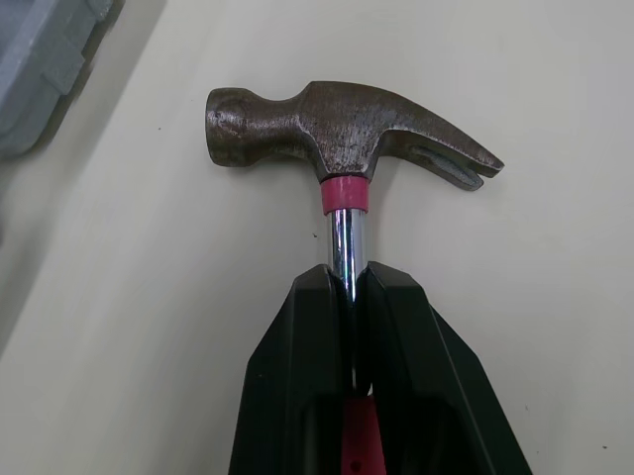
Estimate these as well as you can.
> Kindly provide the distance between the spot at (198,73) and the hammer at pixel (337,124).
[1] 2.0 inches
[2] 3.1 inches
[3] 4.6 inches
[1]
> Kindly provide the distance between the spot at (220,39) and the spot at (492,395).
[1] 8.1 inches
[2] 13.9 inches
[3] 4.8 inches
[3]
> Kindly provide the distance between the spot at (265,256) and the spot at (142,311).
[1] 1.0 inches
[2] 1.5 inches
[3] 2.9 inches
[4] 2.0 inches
[2]
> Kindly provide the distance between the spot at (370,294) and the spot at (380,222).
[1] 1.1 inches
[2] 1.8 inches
[1]
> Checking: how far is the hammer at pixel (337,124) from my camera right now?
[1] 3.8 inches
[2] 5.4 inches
[1]
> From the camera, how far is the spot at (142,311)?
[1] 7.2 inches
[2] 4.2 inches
[2]
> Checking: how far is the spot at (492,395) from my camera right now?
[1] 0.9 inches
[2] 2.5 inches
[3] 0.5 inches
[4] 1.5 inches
[2]
